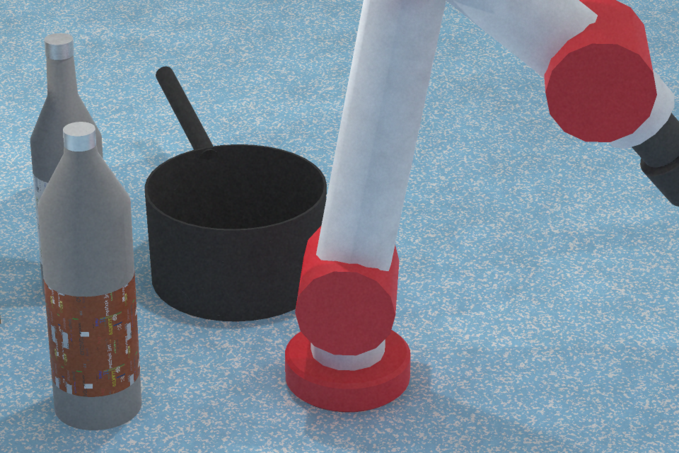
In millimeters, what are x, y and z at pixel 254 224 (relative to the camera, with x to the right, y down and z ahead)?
(-99, -2, 2233)

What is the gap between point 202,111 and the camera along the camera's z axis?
2.52 m

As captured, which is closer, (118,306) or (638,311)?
(118,306)

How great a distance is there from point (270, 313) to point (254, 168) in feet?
0.66

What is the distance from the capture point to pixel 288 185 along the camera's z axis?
2.19 m

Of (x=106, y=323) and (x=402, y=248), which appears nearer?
(x=106, y=323)

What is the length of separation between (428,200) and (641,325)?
1.168 feet

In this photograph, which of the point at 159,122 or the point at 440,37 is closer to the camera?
the point at 159,122

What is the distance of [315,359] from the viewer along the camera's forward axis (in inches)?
76.68

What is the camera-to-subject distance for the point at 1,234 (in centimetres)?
223.7

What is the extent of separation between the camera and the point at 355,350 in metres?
1.90

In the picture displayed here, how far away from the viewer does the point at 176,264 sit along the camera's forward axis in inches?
81.19

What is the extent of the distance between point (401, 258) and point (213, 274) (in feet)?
0.83

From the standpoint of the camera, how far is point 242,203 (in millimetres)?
2221

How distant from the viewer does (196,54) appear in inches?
105.68

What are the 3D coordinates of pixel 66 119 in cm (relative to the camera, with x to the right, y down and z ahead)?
(-28.6, -11.2, 200.7)

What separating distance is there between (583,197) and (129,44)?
742mm
